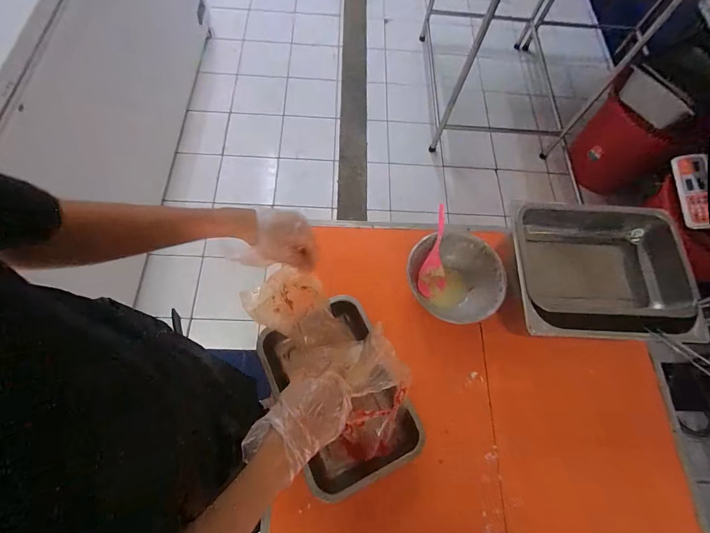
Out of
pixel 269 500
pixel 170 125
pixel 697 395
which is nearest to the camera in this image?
pixel 269 500

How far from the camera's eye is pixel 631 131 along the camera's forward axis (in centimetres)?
171.7

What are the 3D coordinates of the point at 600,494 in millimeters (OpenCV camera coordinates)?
(432, 404, 608)

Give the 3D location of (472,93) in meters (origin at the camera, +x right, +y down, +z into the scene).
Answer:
(0.716, -1.064, 2.171)

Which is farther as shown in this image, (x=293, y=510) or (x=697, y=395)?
(x=697, y=395)

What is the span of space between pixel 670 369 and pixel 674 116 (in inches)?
43.80

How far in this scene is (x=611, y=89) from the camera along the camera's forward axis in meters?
1.667

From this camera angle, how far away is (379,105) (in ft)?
6.926

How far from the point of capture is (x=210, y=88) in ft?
6.749

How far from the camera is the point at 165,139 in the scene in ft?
6.979

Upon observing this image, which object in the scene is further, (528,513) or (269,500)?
(528,513)

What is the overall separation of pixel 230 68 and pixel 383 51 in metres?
0.976

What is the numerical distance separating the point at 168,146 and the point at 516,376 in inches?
90.06

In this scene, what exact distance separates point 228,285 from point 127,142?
134.8cm

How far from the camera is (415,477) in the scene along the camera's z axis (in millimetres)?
670

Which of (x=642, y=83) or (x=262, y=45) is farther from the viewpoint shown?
(x=262, y=45)

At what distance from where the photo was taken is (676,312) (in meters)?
0.621

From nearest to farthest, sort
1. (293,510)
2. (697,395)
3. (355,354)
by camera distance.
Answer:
(355,354) → (293,510) → (697,395)

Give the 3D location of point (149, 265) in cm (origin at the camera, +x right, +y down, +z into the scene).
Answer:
(-94.5, -0.5, 153.5)

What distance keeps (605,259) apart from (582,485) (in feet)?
1.443

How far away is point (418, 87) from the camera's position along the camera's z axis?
7.136 feet

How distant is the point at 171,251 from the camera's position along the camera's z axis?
5.155 feet

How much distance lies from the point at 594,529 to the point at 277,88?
2306mm
